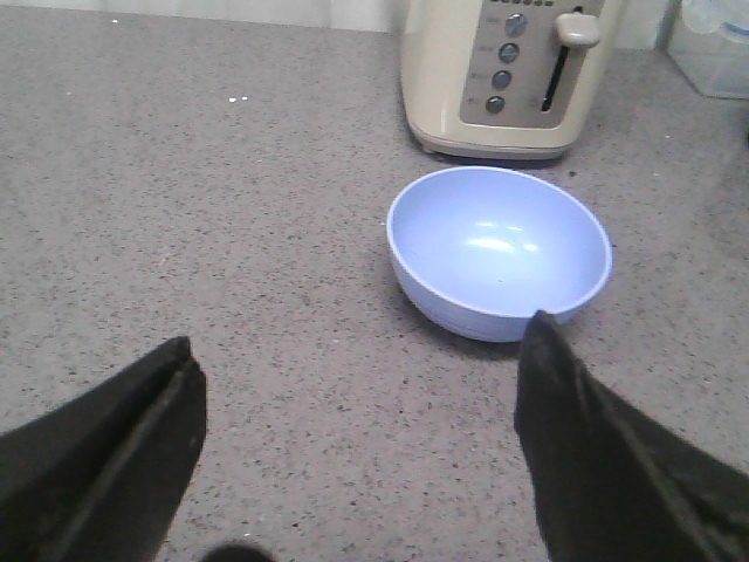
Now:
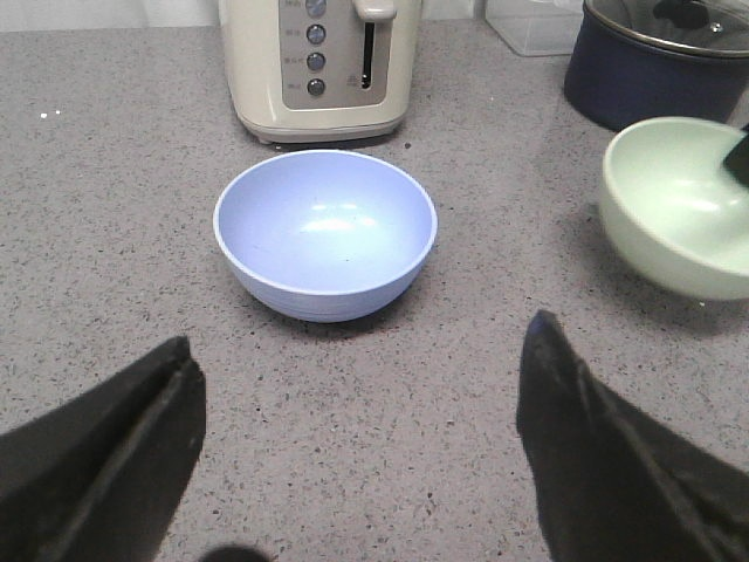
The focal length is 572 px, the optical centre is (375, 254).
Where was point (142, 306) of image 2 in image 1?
[303, 290]
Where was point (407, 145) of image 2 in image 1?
[572, 173]
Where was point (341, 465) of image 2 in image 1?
[477, 486]
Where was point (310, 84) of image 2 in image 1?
[490, 101]
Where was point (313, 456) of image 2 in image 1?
[450, 470]
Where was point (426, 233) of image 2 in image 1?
[597, 271]
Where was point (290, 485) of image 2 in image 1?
[426, 494]
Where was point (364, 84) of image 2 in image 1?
[543, 107]
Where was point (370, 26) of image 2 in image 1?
[565, 50]
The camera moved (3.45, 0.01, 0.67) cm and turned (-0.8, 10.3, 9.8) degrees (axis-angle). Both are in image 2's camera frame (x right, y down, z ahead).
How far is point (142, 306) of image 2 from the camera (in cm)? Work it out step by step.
In image 1: (303, 290)
Lens distortion: small
Without the rotation = (303, 290) rotated by (0.8, -10.3, -9.8) degrees = (202, 304)
Disparity in x = 202 − 142 = 60 px
Pixels from centre = 202 − 375 = -173 px
Depth = (focal length × move right − pixels from centre × move ahead) ÷ disparity = (572 × 3.45 − (-173) × 0.67) ÷ 60 = (1973.4 − (-115.91)) ÷ 60 = 2089.31 ÷ 60 = 34.8 cm
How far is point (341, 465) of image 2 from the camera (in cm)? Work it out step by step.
In image 1: (477, 486)
Lens distortion: small
Without the rotation = (477, 486) rotated by (0.8, -10.3, -9.8) degrees = (409, 460)
Disparity in x = 409 − 341 = 68 px
Pixels from centre = 409 − 375 = 34 px
Depth = (focal length × move right − pixels from centre × move ahead) ÷ disparity = (572 × 3.45 − 34 × 0.67) ÷ 68 = (1973.4 − 22.78) ÷ 68 = 1950.62 ÷ 68 = 28.7 cm
